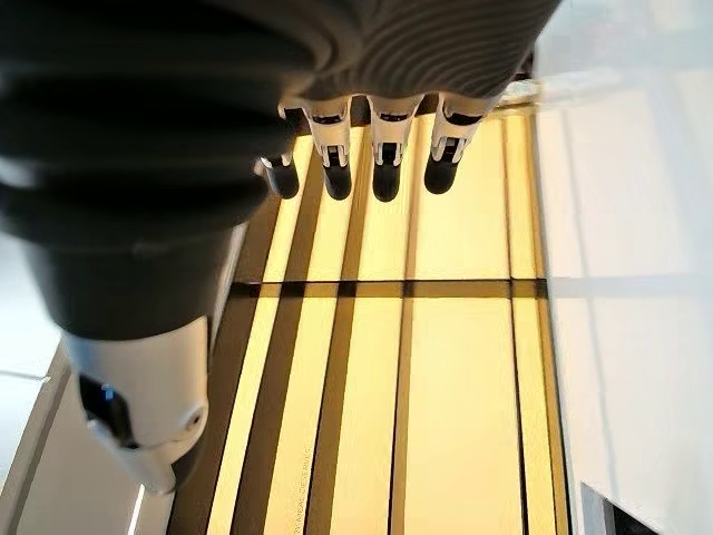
<question>How far into the scene is the spot at column 183, row 244, counting from the camera in centimetres? A rough figure will do. Write numbers in words.</question>
<answer>six centimetres</answer>
<question>how far away is the spot at column 269, row 109 from the camera in this shot
Measure in centimetres. A rough figure will do. Write numbers in words.</question>
<answer>six centimetres</answer>
<question>How far off is the spot at column 222, row 185 from whoever took this picture in centimetres? A rough figure will do. Write numbers in words.</question>
<answer>six centimetres</answer>
